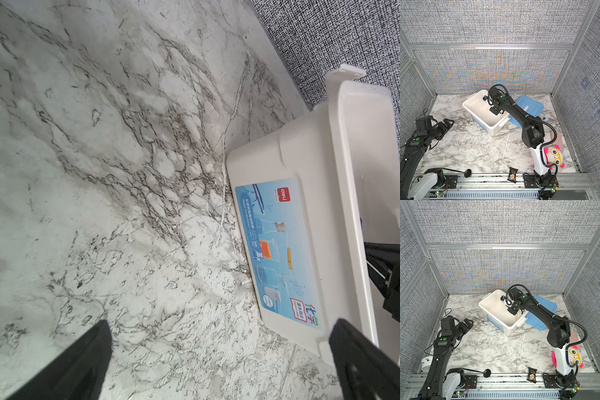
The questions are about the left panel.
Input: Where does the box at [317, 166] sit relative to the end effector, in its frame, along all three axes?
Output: right: 9.7 cm, then up: 2.1 cm, then forward: 15.0 cm
